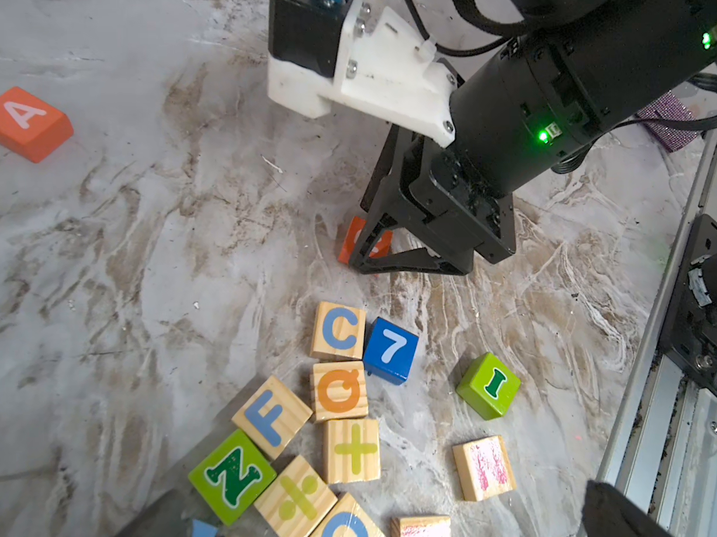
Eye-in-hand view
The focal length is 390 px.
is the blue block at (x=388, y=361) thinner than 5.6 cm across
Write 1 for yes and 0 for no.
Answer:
1
